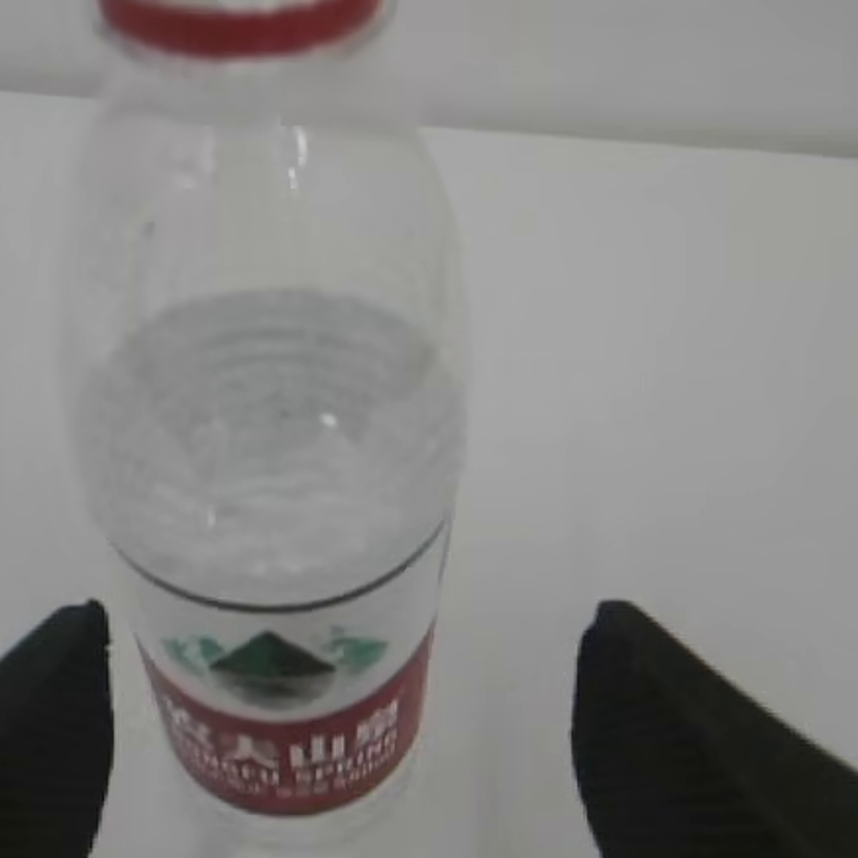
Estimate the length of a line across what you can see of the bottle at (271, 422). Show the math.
Physical size ≈ 13.9 cm
Edge pixels: (69, 422), (466, 422)
Size in the image = 466 - 69 = 397 px
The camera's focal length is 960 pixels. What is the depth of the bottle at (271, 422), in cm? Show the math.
Distance = focal length * physical size / size in the image = 960 * 13.9 / 397 = 33.6 cm
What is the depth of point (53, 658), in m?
0.101
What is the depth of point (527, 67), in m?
0.453
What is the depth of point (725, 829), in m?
0.081
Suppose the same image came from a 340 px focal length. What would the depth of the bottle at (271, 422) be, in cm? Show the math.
Distance = focal length * physical size / size in the image = 340 * 13.9 / 397 = 11.9 cm
